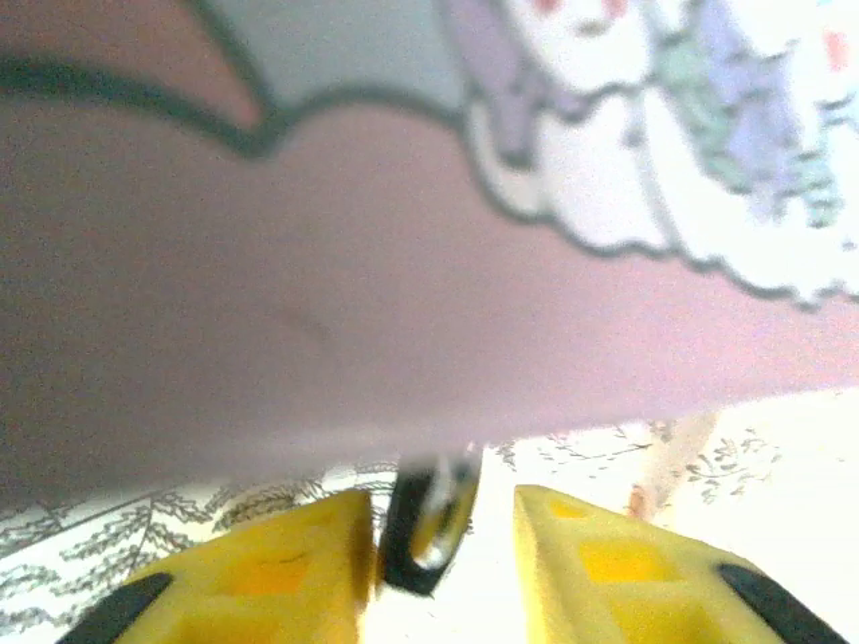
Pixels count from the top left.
The padlock seen at column 427, row 525 is located 4 millimeters from the end effector's fingertips.
